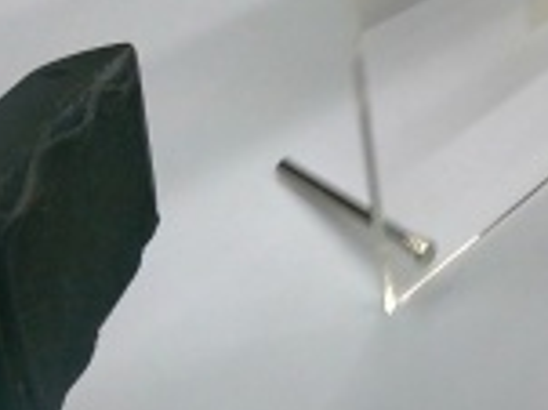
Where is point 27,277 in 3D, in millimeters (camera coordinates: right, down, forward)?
(-22, 6, 77)

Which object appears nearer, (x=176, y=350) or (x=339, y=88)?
(x=176, y=350)

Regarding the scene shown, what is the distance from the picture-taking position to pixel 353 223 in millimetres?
270

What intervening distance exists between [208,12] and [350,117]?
0.096m

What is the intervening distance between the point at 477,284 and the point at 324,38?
14.3 centimetres

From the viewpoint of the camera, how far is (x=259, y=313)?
0.247 meters

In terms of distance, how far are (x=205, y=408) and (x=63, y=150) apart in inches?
6.24

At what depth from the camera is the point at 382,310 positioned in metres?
0.246

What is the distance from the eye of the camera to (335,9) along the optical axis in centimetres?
36.1

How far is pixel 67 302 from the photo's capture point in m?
0.084

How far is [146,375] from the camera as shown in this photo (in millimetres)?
236

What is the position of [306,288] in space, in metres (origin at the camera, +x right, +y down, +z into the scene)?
(0.011, 0.026, 0.253)

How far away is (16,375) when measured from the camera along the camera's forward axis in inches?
3.05

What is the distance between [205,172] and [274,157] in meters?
0.025

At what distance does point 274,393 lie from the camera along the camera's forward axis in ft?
0.752

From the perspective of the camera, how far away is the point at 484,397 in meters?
0.224

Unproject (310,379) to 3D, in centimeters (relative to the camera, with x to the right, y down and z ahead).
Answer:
(1.1, 4.9, 23.2)

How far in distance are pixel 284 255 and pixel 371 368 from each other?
49mm

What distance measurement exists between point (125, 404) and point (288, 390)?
0.044 m
